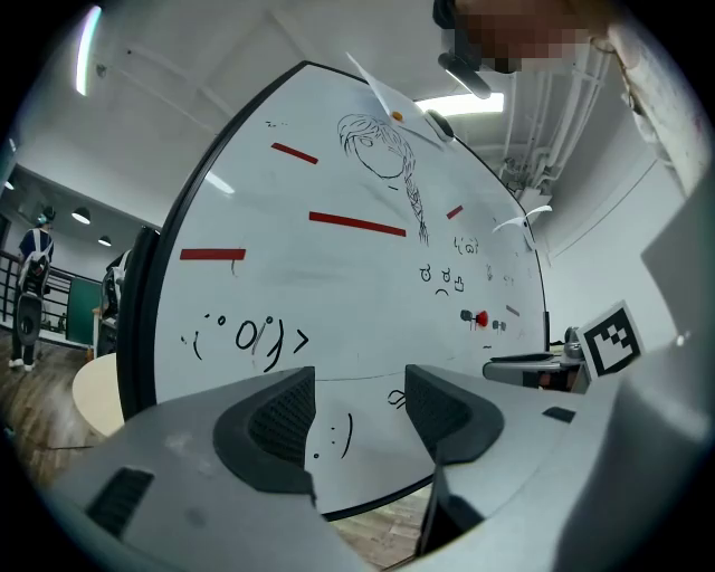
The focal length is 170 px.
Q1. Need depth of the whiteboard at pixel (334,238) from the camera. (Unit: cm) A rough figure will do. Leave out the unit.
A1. 18

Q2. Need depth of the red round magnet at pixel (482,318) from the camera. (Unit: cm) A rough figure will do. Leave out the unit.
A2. 26

